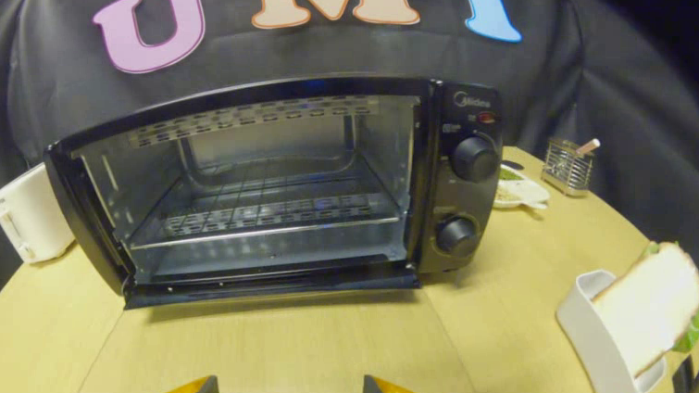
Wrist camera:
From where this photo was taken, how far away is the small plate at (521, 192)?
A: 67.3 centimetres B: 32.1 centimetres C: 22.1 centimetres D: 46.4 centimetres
D
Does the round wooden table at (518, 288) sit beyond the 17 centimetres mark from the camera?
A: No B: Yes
B
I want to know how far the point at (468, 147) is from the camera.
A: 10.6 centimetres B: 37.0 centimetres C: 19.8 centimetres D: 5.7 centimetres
C
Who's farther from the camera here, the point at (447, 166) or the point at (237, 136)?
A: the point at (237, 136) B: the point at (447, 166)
A
